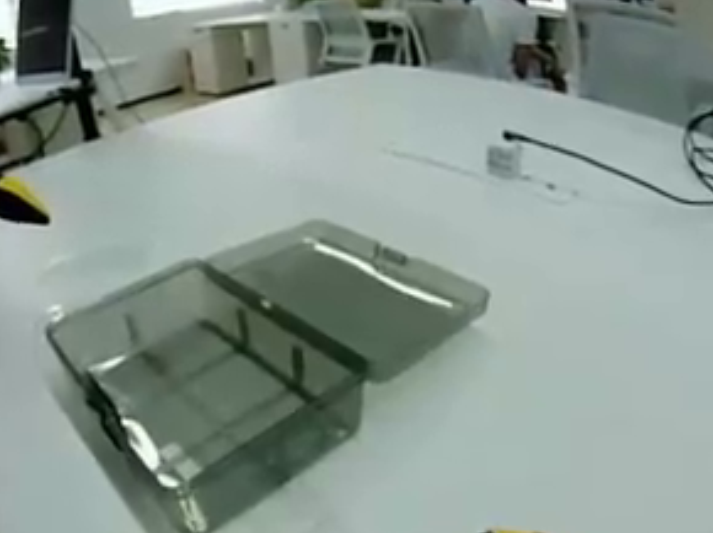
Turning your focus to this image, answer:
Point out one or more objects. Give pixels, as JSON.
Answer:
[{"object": "open clear plastic box", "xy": [212, 381]}]

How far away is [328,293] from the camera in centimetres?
34.6

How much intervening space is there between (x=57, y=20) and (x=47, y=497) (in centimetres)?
94.9

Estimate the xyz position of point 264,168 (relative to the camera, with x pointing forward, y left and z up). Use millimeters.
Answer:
(643, 113, 125)

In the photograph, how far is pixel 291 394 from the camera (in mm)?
296

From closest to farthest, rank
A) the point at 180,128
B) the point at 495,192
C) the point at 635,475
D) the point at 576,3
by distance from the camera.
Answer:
the point at 635,475, the point at 495,192, the point at 180,128, the point at 576,3

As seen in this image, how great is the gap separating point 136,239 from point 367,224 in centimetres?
22.8

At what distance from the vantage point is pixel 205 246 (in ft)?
1.517

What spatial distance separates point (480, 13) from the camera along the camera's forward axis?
1884mm

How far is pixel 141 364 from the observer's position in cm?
31.5

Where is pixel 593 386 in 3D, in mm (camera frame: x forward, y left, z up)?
(302, -155, -71)

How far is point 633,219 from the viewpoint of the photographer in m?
0.514

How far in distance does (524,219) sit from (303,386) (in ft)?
1.024

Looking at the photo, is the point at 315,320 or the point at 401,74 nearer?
the point at 315,320

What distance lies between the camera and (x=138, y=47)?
4639mm

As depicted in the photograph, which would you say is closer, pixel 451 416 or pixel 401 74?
pixel 451 416

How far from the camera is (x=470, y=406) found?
291 mm

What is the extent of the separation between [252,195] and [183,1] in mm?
5299
